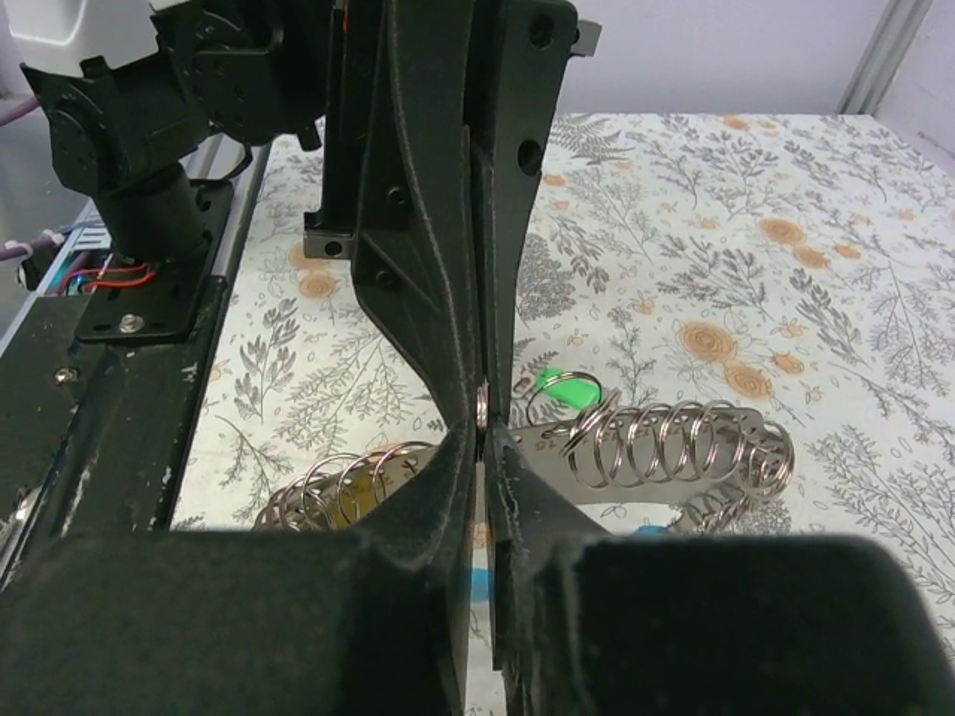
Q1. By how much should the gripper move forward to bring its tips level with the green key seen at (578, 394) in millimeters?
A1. 138mm

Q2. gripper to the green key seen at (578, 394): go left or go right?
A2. Right

